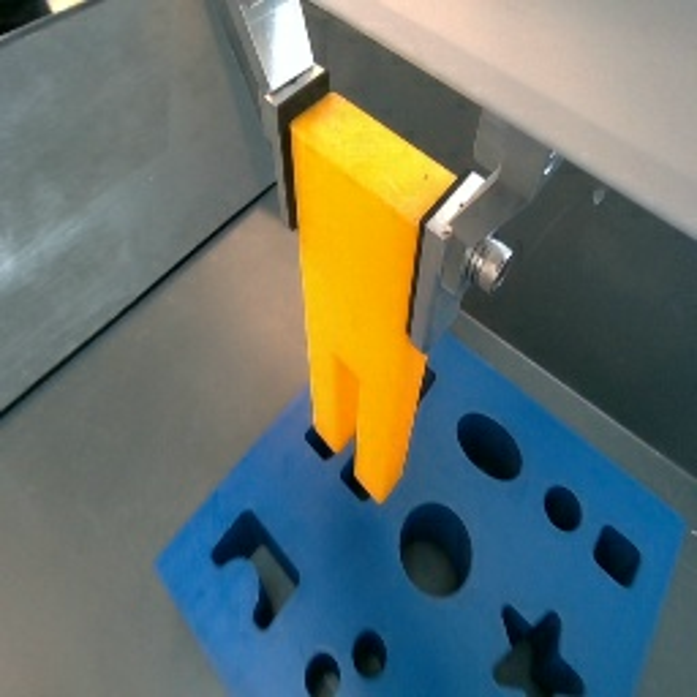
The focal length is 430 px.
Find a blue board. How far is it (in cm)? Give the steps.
Pixel: (554, 564)
Endpoints: (191, 517), (679, 517)
Size in pixels = 679 - 191 = 488 px
True size ~ 29.6 cm
Distance from the camera = focal length * true size / size in pixels = 430 * 29.6 / 488 = 26.1 cm
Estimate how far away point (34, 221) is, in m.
0.388
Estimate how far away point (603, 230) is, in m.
0.305
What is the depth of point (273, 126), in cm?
12.8
